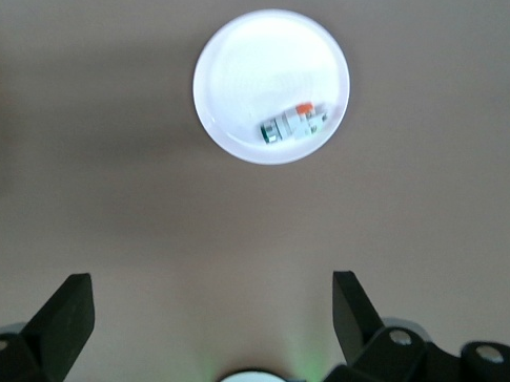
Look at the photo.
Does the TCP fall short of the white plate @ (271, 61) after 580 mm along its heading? no
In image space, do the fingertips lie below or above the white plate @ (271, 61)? below
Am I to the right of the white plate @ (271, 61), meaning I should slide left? no
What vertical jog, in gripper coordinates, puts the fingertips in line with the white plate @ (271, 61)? up by 105 mm
